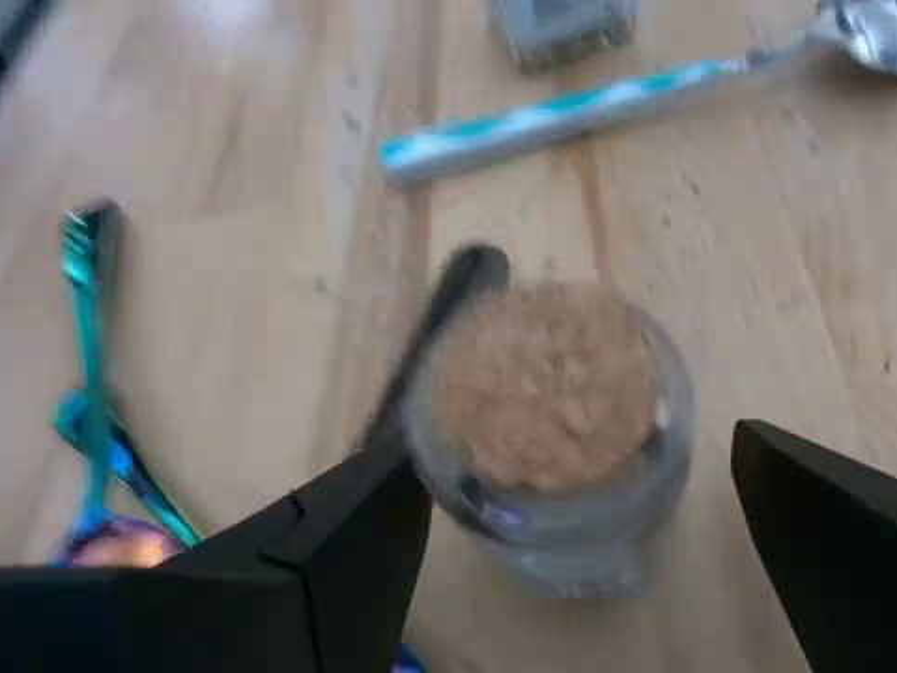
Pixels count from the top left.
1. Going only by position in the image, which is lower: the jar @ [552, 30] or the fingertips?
the fingertips
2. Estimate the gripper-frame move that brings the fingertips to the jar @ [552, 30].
left 0.2 centimetres, then up 7.9 centimetres, then forward 10.8 centimetres
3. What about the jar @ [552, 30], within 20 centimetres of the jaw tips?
yes
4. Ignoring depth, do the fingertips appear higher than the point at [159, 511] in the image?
yes
